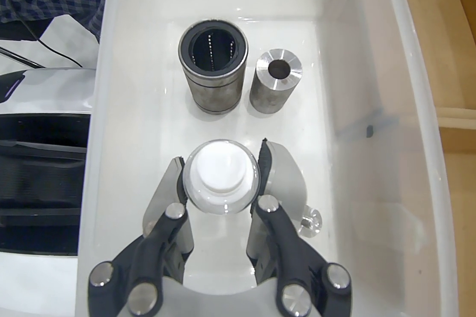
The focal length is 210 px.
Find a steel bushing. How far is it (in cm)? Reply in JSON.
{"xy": [278, 83], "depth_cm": 16.4}
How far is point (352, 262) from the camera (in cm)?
16.9
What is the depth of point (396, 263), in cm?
12.5
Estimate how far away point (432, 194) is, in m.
0.102
